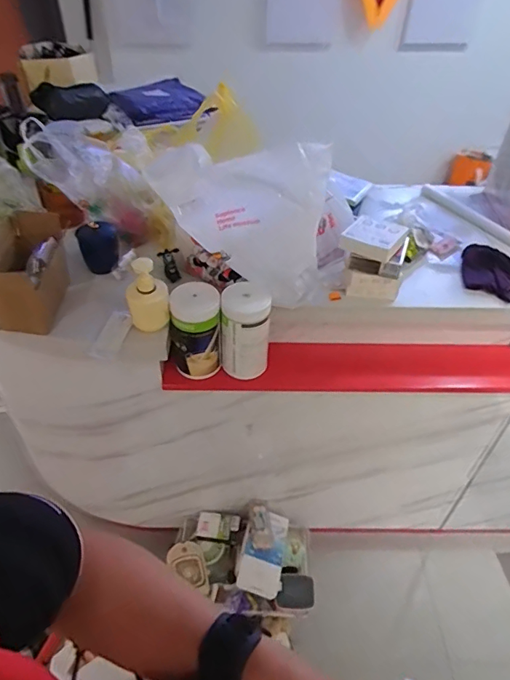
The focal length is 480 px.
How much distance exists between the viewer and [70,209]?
42.94 inches

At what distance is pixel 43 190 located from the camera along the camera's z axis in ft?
3.316

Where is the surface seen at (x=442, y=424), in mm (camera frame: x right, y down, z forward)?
(434, 195, 1114)

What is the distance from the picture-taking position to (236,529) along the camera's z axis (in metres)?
1.327

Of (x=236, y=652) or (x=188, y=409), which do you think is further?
(x=188, y=409)

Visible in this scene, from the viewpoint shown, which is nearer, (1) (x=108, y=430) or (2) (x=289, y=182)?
(2) (x=289, y=182)

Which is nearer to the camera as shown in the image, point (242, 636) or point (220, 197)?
point (242, 636)

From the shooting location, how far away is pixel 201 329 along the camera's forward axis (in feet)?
2.828

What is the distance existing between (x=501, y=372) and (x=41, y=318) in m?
0.931

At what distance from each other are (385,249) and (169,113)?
0.862 metres

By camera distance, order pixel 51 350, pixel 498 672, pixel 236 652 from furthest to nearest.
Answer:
pixel 498 672 → pixel 51 350 → pixel 236 652

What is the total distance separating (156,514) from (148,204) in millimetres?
863

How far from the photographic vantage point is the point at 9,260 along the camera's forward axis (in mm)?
872

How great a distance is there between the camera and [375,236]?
92.6 centimetres

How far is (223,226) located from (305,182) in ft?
0.534

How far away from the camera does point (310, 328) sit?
3.338 feet

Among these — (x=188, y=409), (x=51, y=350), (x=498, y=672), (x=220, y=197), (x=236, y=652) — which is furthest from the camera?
(x=498, y=672)

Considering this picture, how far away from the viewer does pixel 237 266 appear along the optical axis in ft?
2.939

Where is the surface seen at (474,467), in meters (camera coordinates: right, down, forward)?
(0.576, 0.334, 1.268)

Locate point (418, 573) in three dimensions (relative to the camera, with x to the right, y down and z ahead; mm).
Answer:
(486, 693, 1437)

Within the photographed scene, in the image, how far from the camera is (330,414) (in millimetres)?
1066

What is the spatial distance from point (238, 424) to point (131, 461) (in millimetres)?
302

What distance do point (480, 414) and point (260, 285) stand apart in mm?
605
